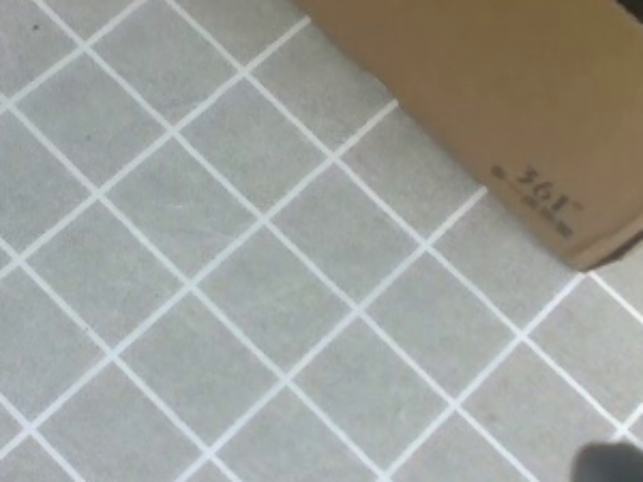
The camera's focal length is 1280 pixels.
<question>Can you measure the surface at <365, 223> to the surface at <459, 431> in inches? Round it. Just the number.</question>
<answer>3</answer>
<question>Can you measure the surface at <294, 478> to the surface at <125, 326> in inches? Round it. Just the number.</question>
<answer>3</answer>
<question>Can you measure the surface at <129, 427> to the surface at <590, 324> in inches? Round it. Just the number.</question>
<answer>7</answer>
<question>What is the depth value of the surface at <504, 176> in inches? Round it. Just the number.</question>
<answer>20</answer>
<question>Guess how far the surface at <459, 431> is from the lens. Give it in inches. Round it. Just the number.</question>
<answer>18</answer>
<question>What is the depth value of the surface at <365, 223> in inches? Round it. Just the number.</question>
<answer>19</answer>
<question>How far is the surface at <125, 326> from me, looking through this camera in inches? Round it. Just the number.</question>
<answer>18</answer>
